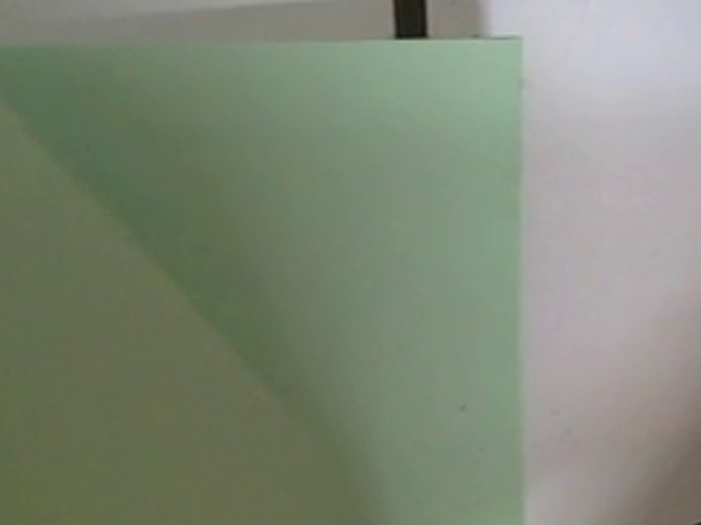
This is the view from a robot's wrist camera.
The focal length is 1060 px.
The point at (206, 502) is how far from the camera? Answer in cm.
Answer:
9.2
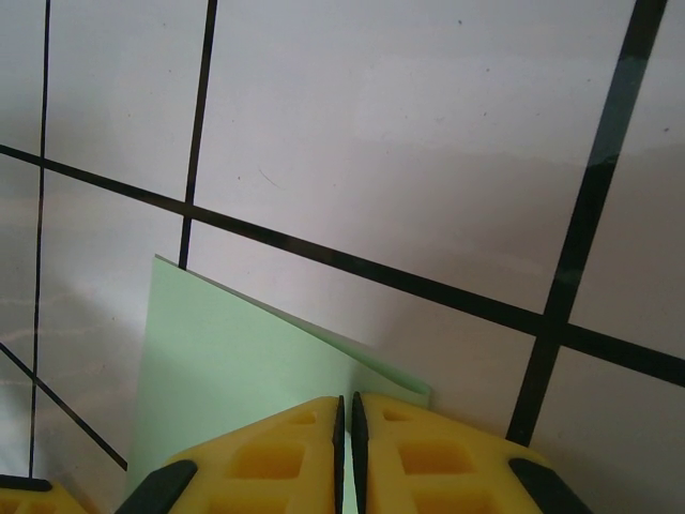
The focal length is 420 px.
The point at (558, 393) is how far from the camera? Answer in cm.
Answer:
7.2
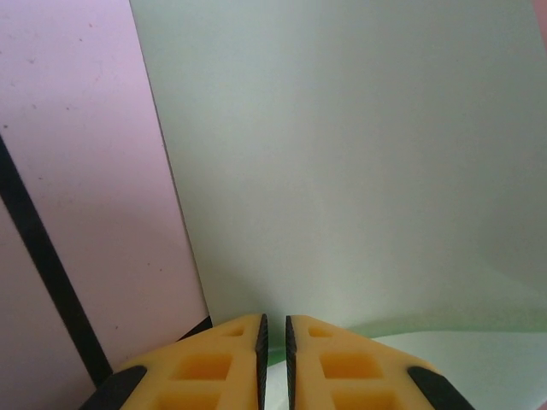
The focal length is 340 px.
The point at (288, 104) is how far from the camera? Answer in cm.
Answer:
10.3
